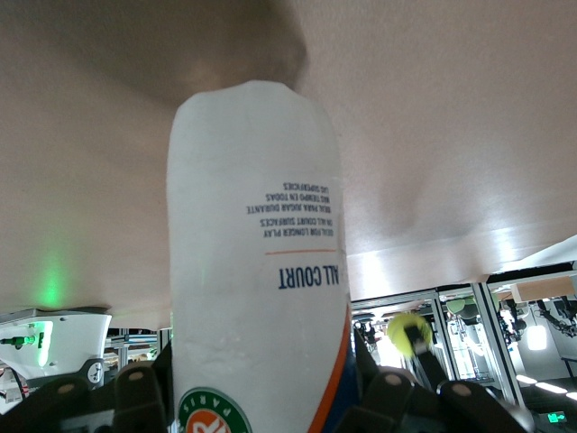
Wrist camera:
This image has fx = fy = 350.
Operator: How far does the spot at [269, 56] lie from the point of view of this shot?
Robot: 0.146m
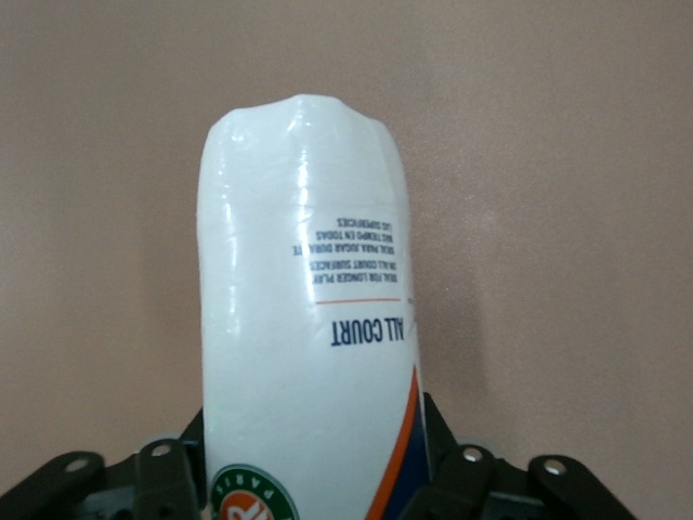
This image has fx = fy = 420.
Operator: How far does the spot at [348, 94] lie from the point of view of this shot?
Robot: 0.189m
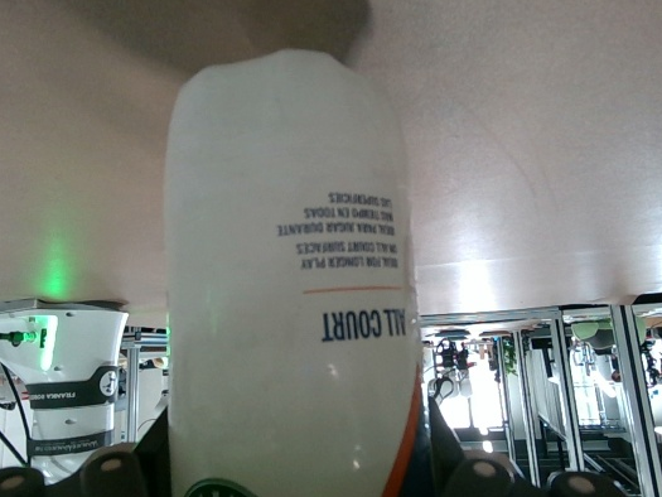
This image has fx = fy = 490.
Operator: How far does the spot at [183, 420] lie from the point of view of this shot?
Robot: 0.112m
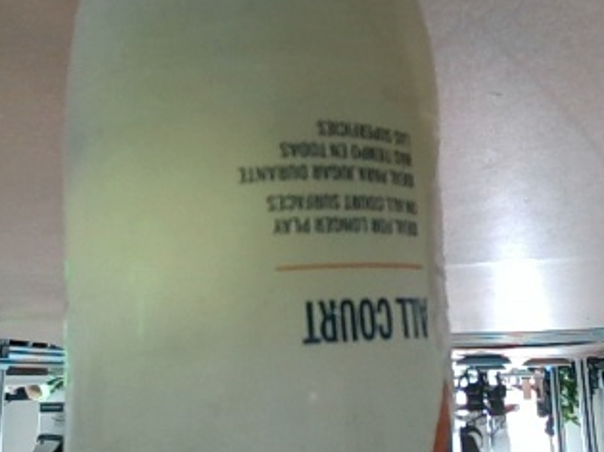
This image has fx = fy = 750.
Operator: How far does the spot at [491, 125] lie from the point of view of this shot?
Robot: 0.265m
